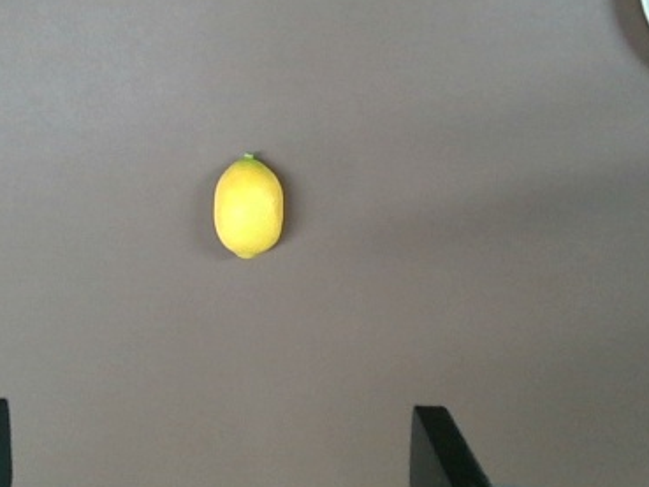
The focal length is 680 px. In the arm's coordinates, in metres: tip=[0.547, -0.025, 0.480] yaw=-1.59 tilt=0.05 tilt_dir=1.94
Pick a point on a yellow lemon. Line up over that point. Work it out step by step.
Yellow lemon: at (252, 208)
Spot straight below the gripper: (267, 201)
Gap right in the image ≈ -0.012 m
Gap up in the image ≈ -0.005 m
Image right, in the arm's axes = (cos(yaw), sin(yaw)) = (cos(-1.59), sin(-1.59)) = (-0.019, -1.000)
Image up, in the arm's axes = (-sin(yaw), cos(yaw)) = (1.000, -0.019)
Move = gap right × image right + gap up × image up = -0.012 × (-0.019, -1.000) + (-0.005) × (1.000, -0.019) = (-0.005, 0.012) m
Target = tip + move = (0.547, -0.025) + (-0.005, 0.012) = (0.542, -0.013) m
Distance to move = √((-0.005)² + 0.012²) = 0.013 m
Lined up before the move (within 0.02 m)? 0.013 < 0.02, so yes
